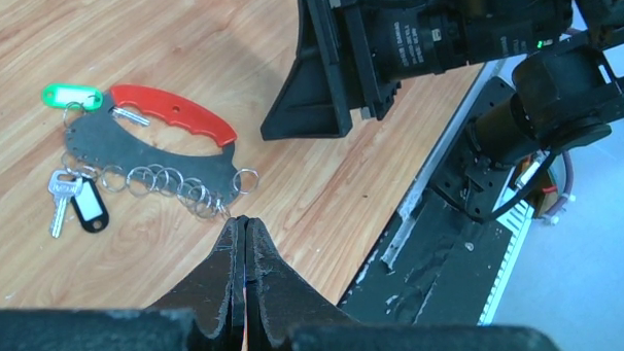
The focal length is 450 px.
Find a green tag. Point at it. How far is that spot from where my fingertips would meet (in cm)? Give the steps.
Where the fingertips would meet: at (244, 228), depth ~ 14.9 cm
Green tag: at (60, 95), depth ~ 37.1 cm
Forward = object depth - fingertip depth = 37.1 - 14.9 = 22.2 cm
Right of the fingertips ~ -15.6 cm
Down from the fingertips ~ -8.5 cm
Total distance = sqrt(forward**2 + right**2 + down**2) = sqrt(22.2**2 + (-15.6)**2 + (-8.5)**2) = 28.4 cm
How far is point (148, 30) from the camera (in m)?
0.426
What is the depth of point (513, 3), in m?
0.226
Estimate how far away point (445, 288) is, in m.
0.410
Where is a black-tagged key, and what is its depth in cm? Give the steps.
Pixel: (88, 203)
Edge pixels: (81, 189), (99, 231)
Apparent size = sqrt((99 - 81)**2 + (231 - 189)**2) = 46 px
Actual size ~ 3.5 cm
Distance from the camera = focal length * actual size / apparent size = 450 * 3.5 / 46 = 34.2 cm
